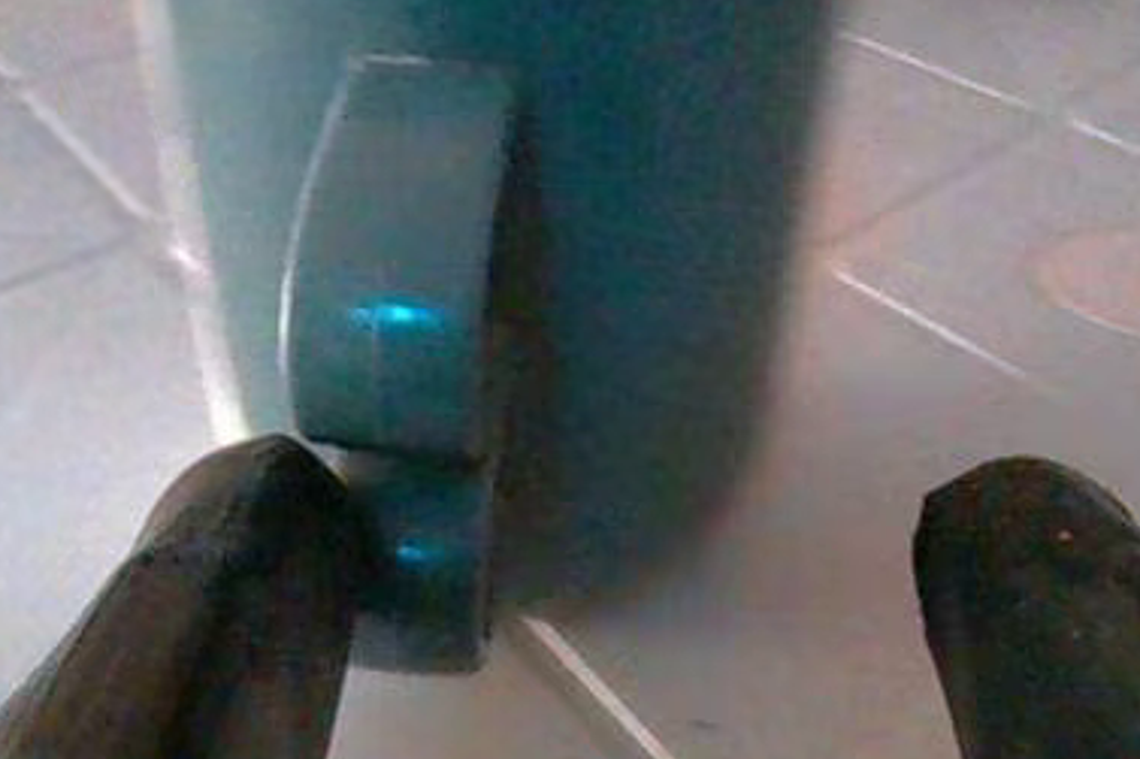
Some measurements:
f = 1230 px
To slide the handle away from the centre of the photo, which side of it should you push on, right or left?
right
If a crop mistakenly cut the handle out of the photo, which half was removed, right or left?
left
